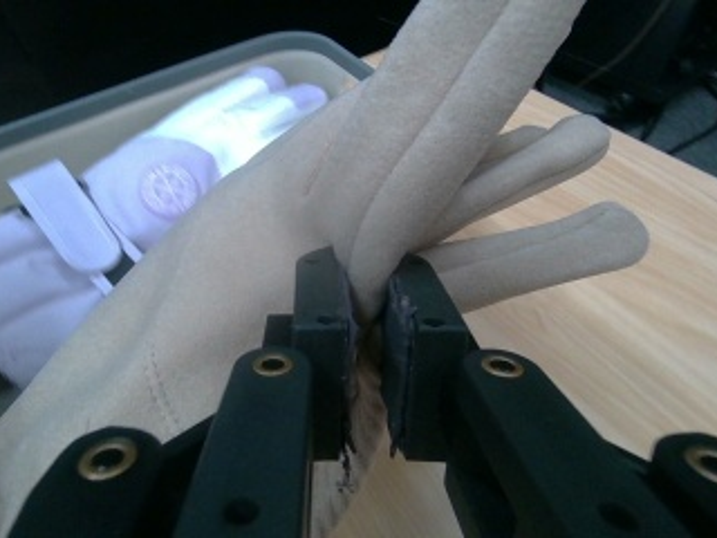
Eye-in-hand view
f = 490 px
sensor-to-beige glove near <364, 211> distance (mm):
102
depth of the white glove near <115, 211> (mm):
226
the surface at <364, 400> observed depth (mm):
94
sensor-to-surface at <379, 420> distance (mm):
93
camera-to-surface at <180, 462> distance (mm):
62
